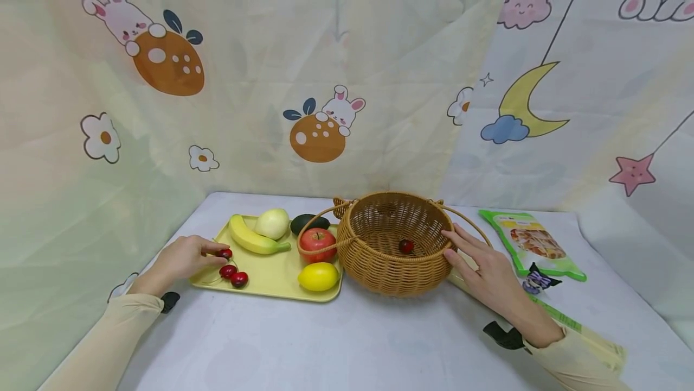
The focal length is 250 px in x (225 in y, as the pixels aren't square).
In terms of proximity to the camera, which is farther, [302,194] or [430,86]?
[302,194]

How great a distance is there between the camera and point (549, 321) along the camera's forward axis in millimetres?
338

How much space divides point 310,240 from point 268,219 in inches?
5.22

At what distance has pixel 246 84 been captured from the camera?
52.7 centimetres

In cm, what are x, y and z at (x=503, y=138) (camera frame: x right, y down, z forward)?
(37.8, -15.0, 60.4)

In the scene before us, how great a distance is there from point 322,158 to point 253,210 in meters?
0.262

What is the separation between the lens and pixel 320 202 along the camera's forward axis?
769 mm

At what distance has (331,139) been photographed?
0.602 m

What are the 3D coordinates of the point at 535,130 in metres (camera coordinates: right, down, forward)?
(0.441, -0.166, 0.586)

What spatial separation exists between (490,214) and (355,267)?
1.422 feet

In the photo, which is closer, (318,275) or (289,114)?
(318,275)

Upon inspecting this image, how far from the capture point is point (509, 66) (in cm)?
50.6

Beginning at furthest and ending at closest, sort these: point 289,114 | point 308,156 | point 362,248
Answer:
1. point 308,156
2. point 289,114
3. point 362,248

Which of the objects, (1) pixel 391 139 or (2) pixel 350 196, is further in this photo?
(2) pixel 350 196

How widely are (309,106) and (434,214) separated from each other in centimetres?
37.5

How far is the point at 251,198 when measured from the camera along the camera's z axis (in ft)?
2.460

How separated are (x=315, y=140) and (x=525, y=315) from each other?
0.524m

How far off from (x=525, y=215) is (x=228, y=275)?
0.733 meters

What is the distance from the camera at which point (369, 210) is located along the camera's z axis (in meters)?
0.605

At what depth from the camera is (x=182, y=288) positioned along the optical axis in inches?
19.50

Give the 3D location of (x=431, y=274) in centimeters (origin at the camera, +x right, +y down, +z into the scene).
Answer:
(14.0, 14.4, 41.3)

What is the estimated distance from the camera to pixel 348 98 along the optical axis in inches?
21.04

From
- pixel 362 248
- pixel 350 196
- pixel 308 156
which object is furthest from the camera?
pixel 350 196
